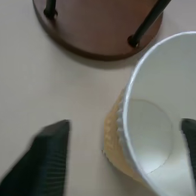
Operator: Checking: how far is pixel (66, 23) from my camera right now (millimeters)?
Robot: 169
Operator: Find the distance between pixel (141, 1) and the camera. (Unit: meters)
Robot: 0.192
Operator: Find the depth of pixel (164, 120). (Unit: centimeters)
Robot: 17.4
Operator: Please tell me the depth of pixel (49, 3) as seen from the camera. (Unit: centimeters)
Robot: 15.8
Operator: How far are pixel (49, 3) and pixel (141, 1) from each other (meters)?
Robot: 0.077
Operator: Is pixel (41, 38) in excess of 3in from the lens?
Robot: yes
